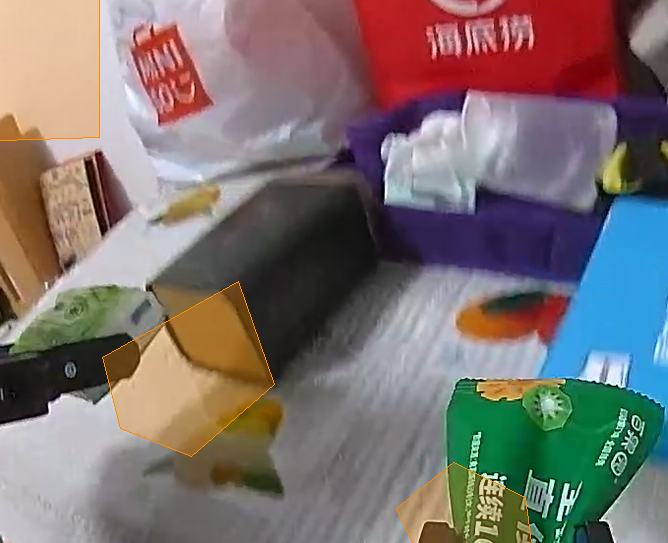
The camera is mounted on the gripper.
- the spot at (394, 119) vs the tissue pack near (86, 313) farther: spot at (394, 119)
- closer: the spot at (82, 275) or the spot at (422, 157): spot at (422, 157)
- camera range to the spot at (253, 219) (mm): 347
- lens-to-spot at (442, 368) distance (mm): 287
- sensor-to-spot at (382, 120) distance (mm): 517
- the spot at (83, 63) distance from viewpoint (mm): 861
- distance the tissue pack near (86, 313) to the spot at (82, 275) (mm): 341
